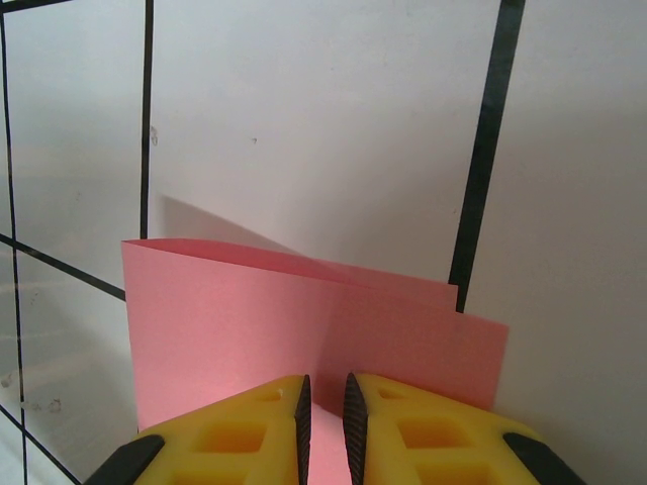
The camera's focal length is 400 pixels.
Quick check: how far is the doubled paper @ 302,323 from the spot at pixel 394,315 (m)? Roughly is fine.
I get 0.02 meters.
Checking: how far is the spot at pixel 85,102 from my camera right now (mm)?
139 millimeters from the camera.
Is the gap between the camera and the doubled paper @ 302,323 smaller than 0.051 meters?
no
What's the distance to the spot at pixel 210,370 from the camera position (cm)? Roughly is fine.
It's about 11 centimeters away.
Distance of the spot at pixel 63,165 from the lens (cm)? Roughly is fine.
Roughly 15 centimeters.
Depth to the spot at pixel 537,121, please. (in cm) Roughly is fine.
7 centimeters, roughly.
